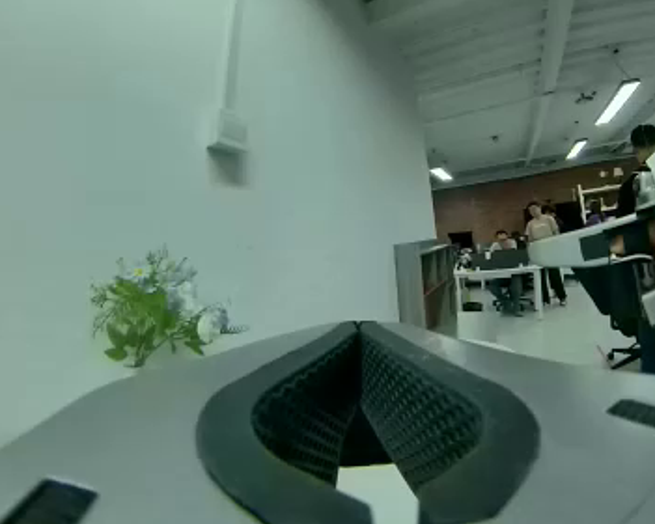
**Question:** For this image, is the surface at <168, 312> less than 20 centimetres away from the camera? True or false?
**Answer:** false

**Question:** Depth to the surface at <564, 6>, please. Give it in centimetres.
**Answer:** 105.6 centimetres

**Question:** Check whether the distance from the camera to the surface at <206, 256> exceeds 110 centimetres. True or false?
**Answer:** false

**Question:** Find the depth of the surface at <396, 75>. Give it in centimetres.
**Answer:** 179.5 centimetres

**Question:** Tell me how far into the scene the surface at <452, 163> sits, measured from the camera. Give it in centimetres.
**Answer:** 477.9 centimetres

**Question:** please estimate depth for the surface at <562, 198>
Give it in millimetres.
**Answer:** 4243 millimetres

